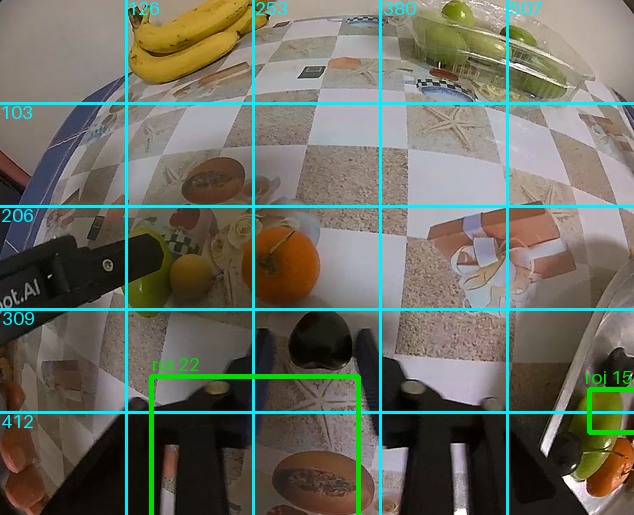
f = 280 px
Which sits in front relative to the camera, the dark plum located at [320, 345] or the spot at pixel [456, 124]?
The dark plum located at [320, 345]
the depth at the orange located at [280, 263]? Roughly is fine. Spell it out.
One hundred fifteen millimetres
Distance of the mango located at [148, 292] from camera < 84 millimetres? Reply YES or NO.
NO
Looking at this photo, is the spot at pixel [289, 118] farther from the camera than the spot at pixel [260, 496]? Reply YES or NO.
YES
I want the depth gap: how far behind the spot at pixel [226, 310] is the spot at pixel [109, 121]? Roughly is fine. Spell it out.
One hundred twenty-two millimetres
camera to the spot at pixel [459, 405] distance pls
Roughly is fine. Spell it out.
Sixty-eight millimetres
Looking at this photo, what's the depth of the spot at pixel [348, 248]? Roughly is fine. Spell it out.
One hundred forty-four millimetres
